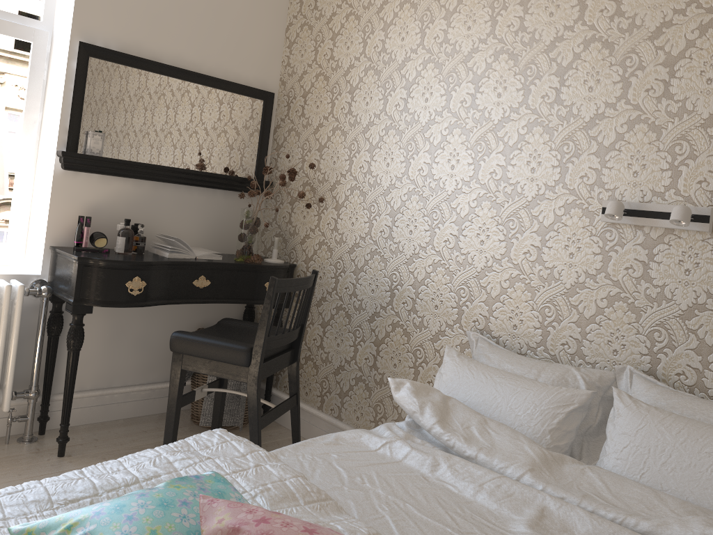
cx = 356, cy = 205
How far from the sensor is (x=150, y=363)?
307 centimetres

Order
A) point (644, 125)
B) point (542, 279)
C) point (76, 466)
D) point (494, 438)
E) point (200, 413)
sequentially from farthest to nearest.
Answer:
point (200, 413), point (76, 466), point (542, 279), point (644, 125), point (494, 438)

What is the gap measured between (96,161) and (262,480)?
1923 millimetres

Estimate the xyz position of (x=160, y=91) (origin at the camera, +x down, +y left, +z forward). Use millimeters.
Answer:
(-555, 954, 2992)

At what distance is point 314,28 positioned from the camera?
328cm

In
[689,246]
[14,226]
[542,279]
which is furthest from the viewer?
[14,226]

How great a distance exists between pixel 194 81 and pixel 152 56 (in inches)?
9.3

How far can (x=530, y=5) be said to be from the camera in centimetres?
232

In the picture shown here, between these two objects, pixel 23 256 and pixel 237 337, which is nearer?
pixel 237 337

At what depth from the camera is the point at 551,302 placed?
7.05 feet

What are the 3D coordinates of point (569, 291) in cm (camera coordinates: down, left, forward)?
(29, -73, 210)

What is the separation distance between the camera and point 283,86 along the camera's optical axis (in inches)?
135

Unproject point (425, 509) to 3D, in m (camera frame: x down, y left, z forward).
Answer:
(0.69, -0.16, 1.39)

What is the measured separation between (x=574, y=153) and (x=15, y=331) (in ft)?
7.47

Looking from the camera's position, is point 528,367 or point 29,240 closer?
point 528,367

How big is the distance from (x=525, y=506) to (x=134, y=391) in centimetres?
218

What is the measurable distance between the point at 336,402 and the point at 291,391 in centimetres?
33

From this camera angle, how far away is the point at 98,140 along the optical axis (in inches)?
109

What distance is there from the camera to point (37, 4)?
2860 mm

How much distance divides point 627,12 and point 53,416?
2855mm

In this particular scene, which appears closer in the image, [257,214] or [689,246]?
[689,246]

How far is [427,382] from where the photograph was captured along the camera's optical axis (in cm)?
251

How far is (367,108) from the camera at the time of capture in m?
2.92
